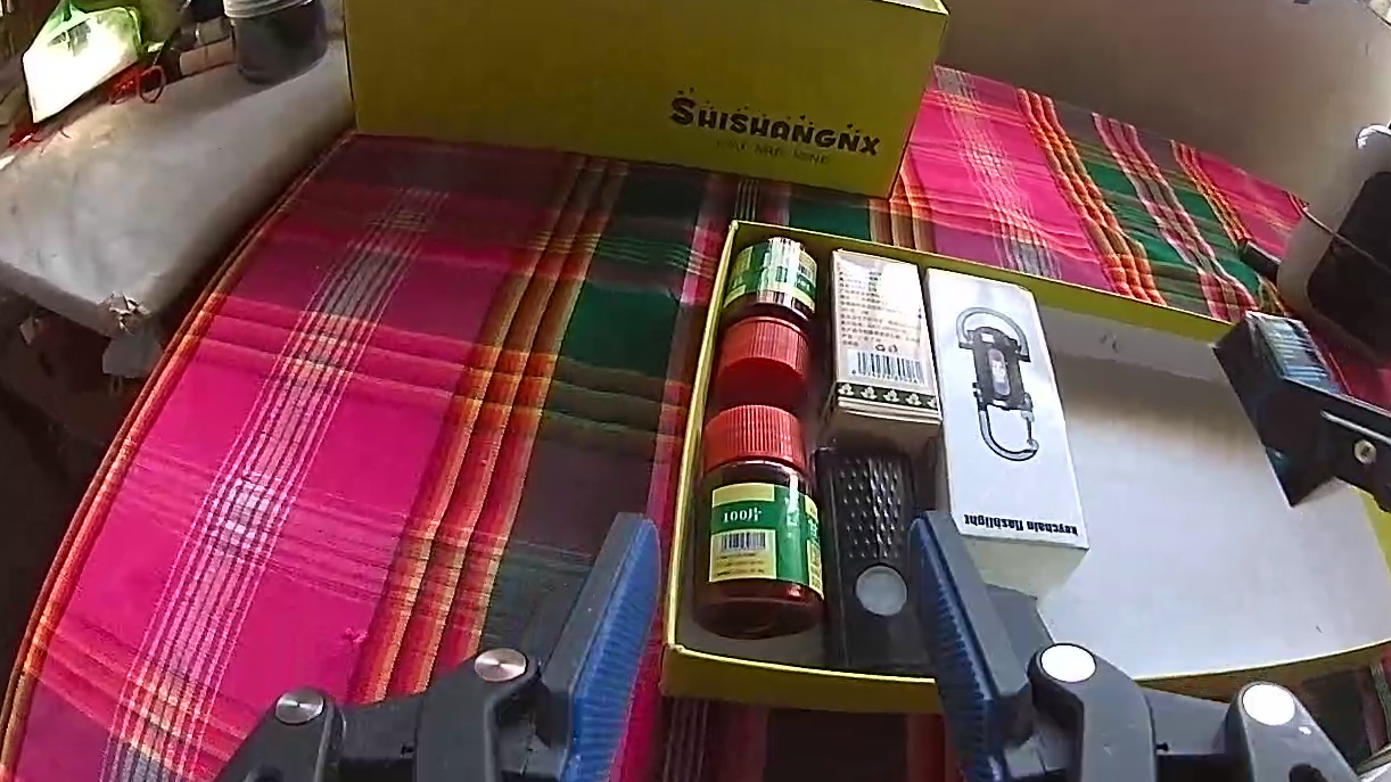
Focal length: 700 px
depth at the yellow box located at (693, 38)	27 cm
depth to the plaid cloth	20 cm
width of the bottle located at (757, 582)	3 cm
